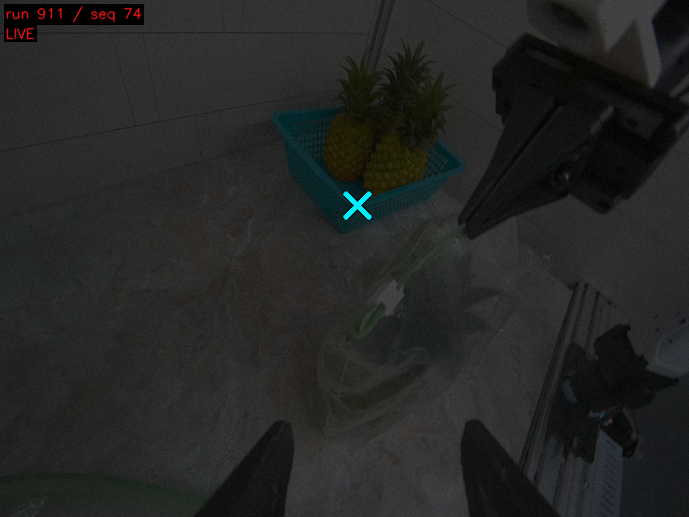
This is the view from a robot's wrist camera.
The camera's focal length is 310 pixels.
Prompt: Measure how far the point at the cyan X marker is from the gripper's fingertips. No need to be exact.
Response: 41 centimetres from the fingertips.

